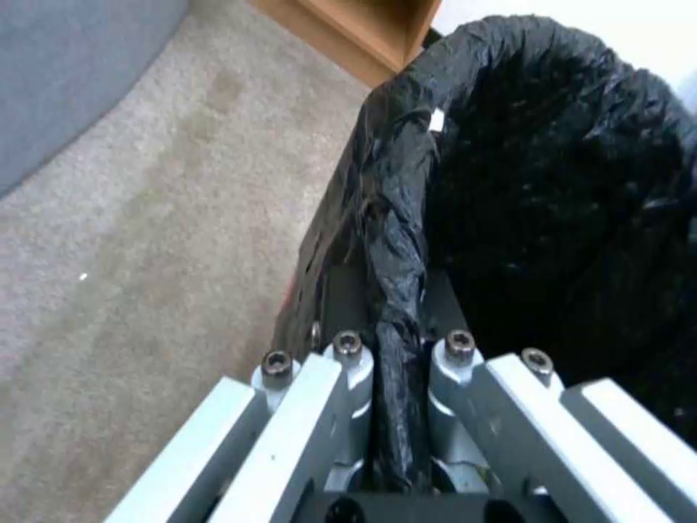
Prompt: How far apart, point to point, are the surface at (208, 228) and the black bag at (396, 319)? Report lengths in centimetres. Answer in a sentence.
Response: The real-world distance between the surface at (208, 228) and the black bag at (396, 319) is approximately 42.5cm.

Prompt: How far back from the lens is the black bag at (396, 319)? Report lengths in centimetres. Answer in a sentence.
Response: The distance between the lens and the black bag at (396, 319) is 8.5cm.

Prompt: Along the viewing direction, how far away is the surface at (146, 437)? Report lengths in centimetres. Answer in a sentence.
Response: The estimated depth of the surface at (146, 437) from the camera is 33.0cm.

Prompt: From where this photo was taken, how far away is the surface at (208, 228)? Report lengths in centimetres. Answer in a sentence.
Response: The surface at (208, 228) is at a depth of 46.0cm.

